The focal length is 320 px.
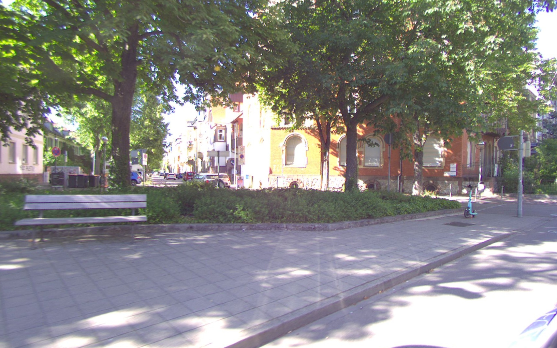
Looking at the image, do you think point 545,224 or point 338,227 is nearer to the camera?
point 338,227

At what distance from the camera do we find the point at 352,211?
29.3ft

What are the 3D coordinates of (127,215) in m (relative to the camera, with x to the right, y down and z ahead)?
(-3.18, 0.84, 6.65)

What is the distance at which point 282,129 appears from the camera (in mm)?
27443

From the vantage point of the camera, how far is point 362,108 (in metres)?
12.0

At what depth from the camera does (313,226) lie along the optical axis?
25.6 feet

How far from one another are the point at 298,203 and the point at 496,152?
1222 inches

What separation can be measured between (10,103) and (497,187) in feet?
105

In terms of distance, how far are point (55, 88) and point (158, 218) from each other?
5134 mm

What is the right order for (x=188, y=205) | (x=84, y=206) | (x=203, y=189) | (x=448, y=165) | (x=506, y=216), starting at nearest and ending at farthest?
(x=84, y=206) < (x=188, y=205) < (x=203, y=189) < (x=506, y=216) < (x=448, y=165)

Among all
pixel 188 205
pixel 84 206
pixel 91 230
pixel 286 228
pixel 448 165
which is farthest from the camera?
pixel 448 165

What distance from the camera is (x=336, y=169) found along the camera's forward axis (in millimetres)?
27623

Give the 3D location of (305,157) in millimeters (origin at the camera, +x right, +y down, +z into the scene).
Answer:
(2238, -1318, 27570)

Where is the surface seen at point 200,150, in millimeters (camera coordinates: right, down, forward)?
(-15380, -4416, 63148)

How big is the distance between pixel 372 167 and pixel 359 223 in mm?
19546

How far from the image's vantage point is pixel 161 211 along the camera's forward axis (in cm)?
716

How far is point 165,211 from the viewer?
7.22 m

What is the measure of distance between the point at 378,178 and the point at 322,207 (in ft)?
66.1

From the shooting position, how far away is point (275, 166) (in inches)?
1080

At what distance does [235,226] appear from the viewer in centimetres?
740

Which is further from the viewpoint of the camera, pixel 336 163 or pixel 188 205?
pixel 336 163

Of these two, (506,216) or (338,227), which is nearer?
(338,227)

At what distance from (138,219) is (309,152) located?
2244cm
